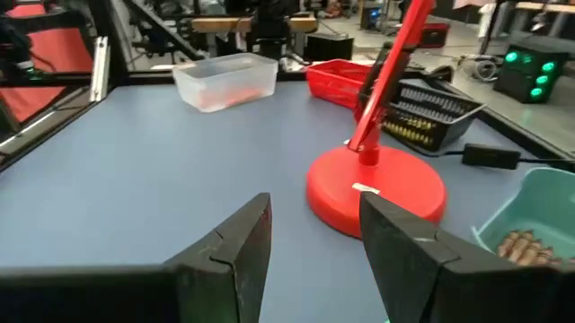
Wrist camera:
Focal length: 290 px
To center the gripper on the teal tray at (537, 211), go left or right? Right.
How far in front of the end effector tip, along its axis, is the teal tray? Approximately 5.8 inches.
I'm the arm. In my wrist camera, how far is the teal tray above or below where I'm pointing? Down: 3.3 inches.
